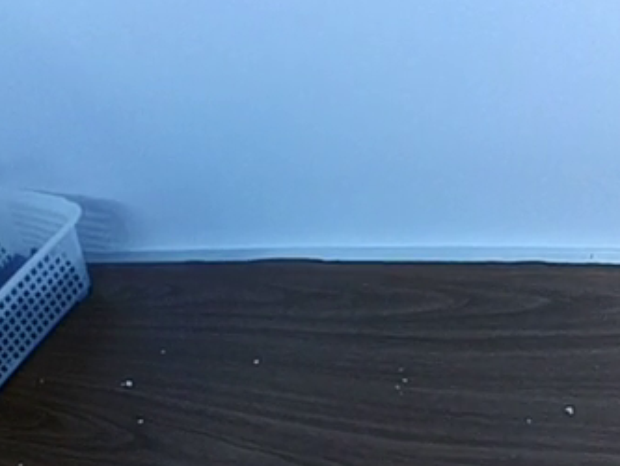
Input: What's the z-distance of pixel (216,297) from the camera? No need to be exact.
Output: about 657 mm
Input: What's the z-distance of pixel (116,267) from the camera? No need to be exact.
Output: about 766 mm
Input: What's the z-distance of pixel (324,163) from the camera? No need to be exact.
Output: about 609 mm
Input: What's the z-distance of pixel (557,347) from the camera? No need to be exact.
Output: about 475 mm
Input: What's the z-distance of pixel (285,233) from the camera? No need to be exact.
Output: about 690 mm
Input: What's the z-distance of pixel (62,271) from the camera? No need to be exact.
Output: about 692 mm
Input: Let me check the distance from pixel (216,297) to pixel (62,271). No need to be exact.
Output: about 194 mm
